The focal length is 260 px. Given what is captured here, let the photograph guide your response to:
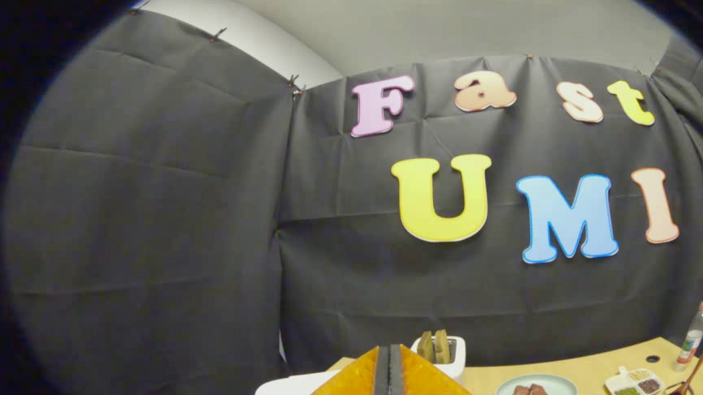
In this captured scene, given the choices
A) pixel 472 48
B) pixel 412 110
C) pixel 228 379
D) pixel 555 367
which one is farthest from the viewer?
pixel 472 48

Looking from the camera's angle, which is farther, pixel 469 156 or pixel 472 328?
pixel 469 156

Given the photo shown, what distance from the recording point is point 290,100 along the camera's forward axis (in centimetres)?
139.7

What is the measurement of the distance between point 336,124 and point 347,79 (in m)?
0.350

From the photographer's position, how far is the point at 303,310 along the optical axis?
37.61 inches

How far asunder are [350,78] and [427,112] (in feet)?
1.812

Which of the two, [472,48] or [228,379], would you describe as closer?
[228,379]

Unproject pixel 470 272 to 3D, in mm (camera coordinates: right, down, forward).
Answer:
(379, 267, 727)

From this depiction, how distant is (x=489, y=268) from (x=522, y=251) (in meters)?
0.128

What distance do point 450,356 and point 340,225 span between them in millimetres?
657

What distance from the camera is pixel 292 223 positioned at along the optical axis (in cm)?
109.9

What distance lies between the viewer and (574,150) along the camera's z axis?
0.627m

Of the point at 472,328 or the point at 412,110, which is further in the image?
the point at 412,110

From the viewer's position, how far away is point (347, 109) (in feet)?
3.990

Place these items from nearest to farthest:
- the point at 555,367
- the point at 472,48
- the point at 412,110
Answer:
the point at 555,367 → the point at 412,110 → the point at 472,48

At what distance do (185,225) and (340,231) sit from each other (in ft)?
1.910

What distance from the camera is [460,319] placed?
0.695 meters

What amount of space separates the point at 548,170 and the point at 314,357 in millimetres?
1219

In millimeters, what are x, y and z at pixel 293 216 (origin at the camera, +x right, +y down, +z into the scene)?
(-253, 87, 1111)

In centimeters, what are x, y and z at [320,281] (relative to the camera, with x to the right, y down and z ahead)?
(-12.7, 36.4, 95.6)

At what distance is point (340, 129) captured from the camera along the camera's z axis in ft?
3.907

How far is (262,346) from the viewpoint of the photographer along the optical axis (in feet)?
2.913

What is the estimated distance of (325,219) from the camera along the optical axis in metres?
1.024
